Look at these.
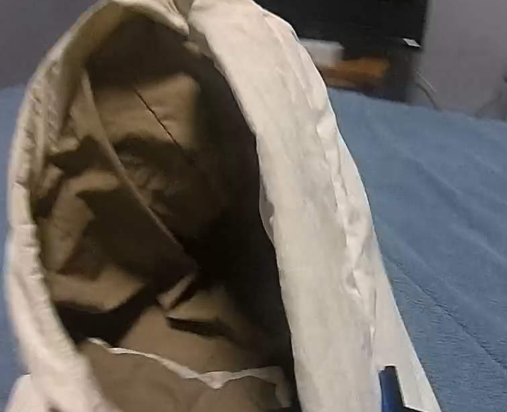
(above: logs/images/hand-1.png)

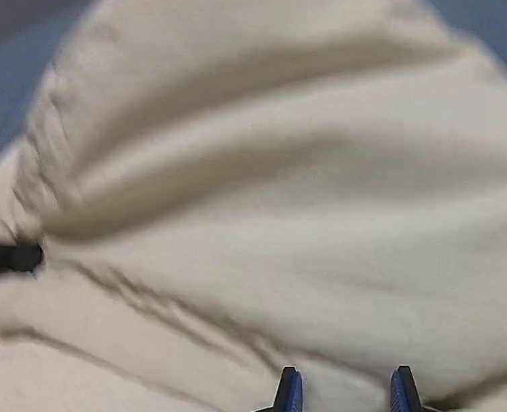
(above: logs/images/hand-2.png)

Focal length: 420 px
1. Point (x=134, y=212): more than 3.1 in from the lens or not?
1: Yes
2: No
1
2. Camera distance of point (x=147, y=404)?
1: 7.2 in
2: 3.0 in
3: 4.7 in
3
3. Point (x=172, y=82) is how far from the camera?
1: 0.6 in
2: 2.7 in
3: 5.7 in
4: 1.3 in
3
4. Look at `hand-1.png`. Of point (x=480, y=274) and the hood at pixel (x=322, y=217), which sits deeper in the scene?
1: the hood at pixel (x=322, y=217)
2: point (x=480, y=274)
2
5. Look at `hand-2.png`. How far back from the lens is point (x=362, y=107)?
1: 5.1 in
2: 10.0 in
1
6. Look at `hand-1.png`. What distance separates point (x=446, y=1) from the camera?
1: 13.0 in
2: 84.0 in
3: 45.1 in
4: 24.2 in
3
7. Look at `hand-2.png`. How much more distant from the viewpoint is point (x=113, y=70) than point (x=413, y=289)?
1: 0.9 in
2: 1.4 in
2
